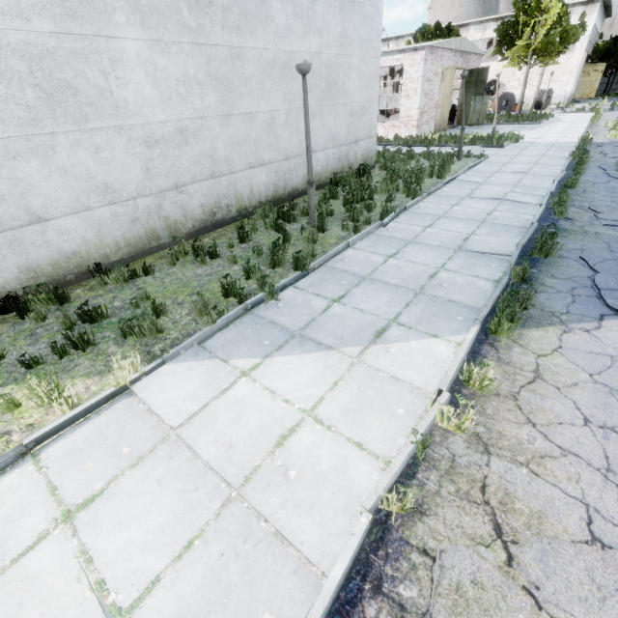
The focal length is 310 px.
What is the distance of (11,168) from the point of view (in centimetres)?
506

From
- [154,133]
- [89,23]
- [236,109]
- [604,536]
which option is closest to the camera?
[604,536]

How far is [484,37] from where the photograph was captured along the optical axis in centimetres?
4109

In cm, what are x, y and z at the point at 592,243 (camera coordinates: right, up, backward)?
(573, 132, -625)

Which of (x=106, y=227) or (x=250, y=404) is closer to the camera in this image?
(x=250, y=404)

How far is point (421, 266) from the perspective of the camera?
19.4 feet

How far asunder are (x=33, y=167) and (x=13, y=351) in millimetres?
3144

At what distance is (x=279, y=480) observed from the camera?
9.03 ft

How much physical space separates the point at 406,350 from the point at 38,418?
443 centimetres

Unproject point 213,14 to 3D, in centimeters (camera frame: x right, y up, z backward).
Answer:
(-208, 644, -677)

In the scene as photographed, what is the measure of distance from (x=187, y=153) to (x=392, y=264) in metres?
5.39

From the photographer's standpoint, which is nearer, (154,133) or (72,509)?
(72,509)

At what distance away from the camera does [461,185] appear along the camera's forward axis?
10.6m

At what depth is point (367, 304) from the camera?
497cm

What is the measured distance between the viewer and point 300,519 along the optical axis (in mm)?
2486

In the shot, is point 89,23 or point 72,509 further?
point 89,23

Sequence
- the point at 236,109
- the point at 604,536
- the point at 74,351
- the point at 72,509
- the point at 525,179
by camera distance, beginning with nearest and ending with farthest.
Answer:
the point at 604,536 → the point at 72,509 → the point at 74,351 → the point at 236,109 → the point at 525,179

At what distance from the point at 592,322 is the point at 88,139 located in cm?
877

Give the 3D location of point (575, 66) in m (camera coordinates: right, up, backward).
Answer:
(32.27, 29.35, -37.34)

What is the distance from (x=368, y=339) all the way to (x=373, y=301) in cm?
100

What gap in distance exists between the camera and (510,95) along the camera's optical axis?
33.8m

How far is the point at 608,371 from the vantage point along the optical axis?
3.52 meters

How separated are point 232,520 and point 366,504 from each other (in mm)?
1093
